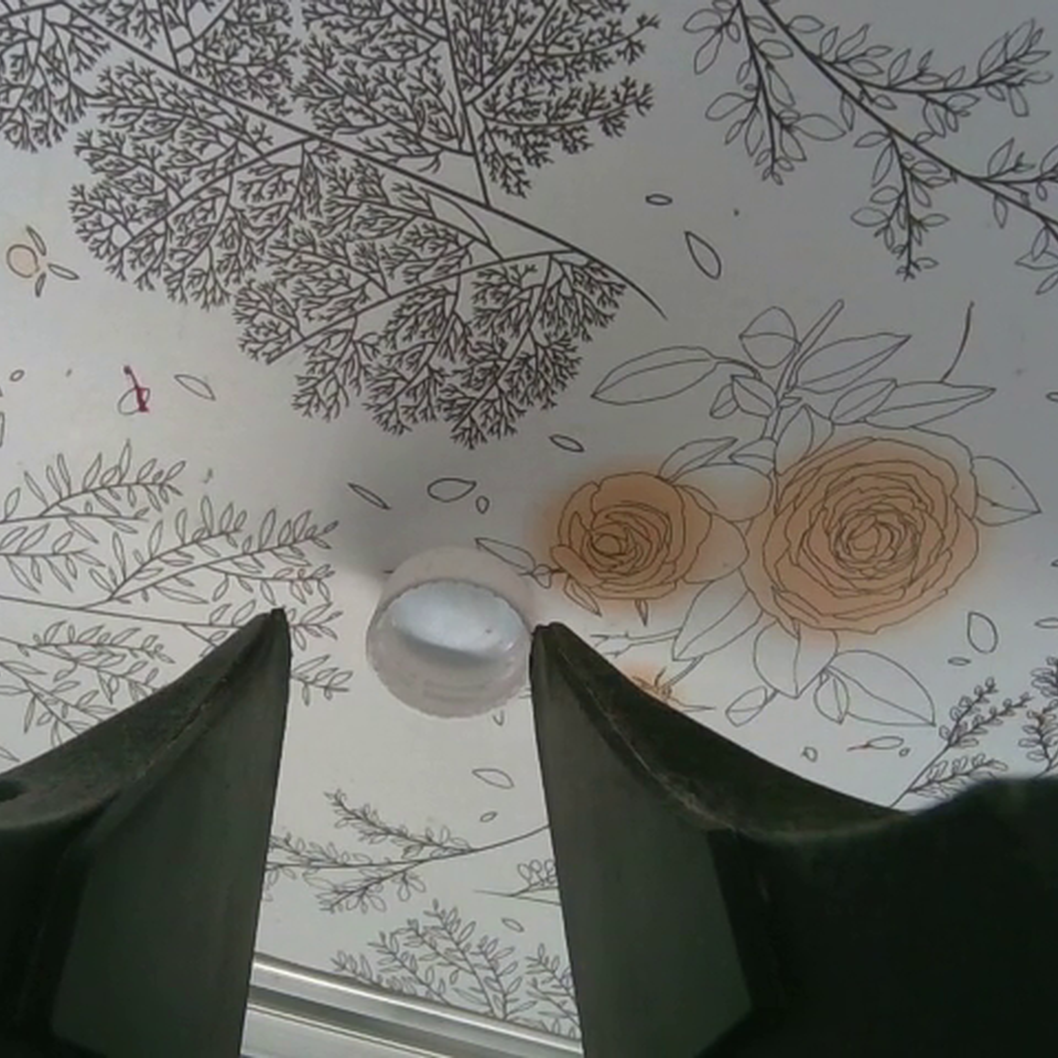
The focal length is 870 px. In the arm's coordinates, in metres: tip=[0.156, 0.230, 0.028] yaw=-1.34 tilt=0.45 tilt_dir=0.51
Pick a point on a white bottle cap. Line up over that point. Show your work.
White bottle cap: at (452, 631)
Going straight down, the gripper lands at: (419, 598)
Error right in the picture ≈ 0.007 m
Error up in the picture ≈ -0.007 m
Picture right, in the arm's axes = (cos(yaw), sin(yaw)) = (cos(-1.34), sin(-1.34)) = (0.229, -0.973)
Picture up, in the arm's axes = (-sin(yaw), cos(yaw)) = (0.973, 0.229)
Move = error right × picture right + error up × picture up = 0.007 × (0.229, -0.973) + (-0.007) × (0.973, 0.229) = (-0.005, -0.008) m
Goal = tip + move = (0.156, 0.230) + (-0.005, -0.008) = (0.151, 0.222) m
Length of the move = √((-0.005)² + (-0.008)²) = 0.009 m
Already lined up (within 0.02 m)? 0.009 < 0.02, so yes
